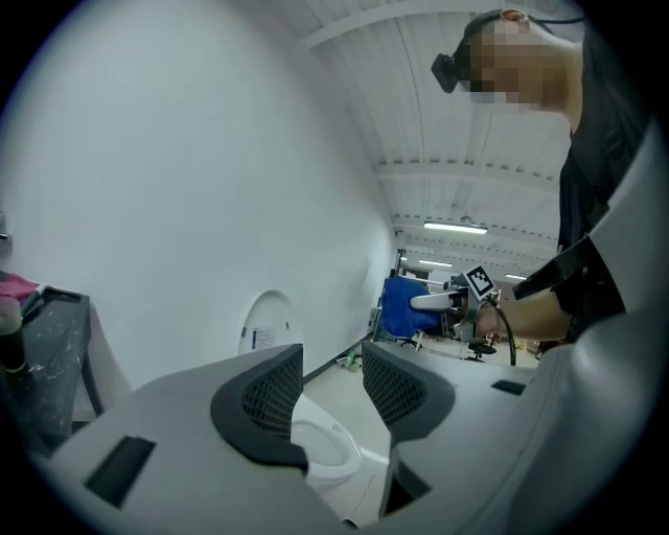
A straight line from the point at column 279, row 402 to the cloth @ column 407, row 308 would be 26.4 centimeters long.
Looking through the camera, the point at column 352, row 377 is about 183.9 centimeters away.
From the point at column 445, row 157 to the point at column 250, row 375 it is 285.8 centimeters.
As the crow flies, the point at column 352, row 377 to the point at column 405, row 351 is 226.8 centimeters.
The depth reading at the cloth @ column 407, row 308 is 27.8 centimeters.
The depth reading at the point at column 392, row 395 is 7.5 centimeters.
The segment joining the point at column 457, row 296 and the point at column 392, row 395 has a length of 27.5 centimeters.
